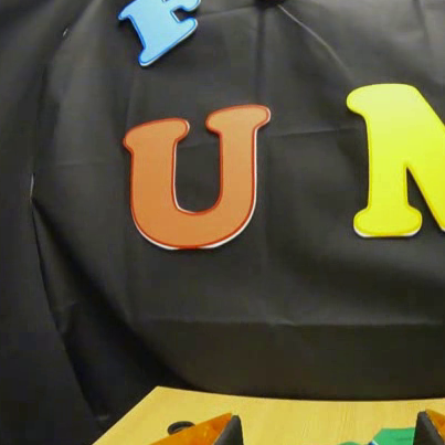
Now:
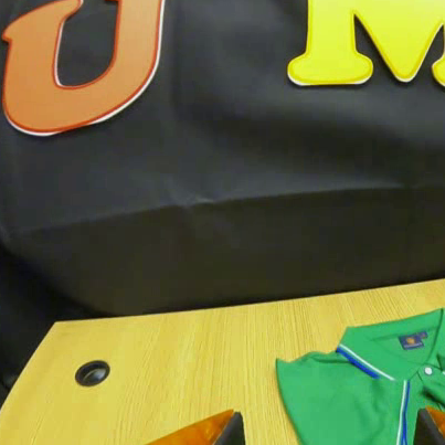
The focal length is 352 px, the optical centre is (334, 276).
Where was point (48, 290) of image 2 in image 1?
[160, 365]
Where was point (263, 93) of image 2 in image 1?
[335, 241]
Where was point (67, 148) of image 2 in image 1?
[185, 260]
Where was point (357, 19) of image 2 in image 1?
[409, 171]
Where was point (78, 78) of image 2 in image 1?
[193, 205]
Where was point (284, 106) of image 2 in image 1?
[351, 253]
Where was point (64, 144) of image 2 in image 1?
[182, 257]
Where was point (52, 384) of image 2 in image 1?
[141, 434]
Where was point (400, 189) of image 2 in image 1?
[442, 322]
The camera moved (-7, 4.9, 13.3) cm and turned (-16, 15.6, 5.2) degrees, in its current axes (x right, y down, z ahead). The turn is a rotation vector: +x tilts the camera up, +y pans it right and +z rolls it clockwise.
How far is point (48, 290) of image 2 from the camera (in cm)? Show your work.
In image 1: (160, 365)
Lens distortion: too large to triangulate
Depth by eye ~ 43.0 cm
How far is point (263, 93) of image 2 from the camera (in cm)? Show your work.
In image 1: (335, 241)
Lens distortion: too large to triangulate
Depth by eye ~ 37.5 cm
